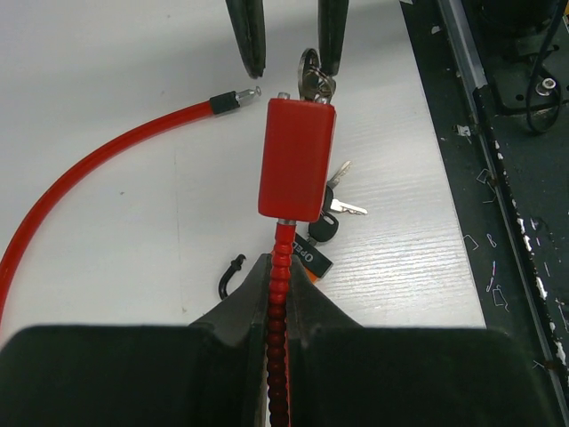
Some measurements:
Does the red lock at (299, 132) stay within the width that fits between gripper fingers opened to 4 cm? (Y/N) Y
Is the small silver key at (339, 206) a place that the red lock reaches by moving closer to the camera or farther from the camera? farther
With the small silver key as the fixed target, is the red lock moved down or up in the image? down
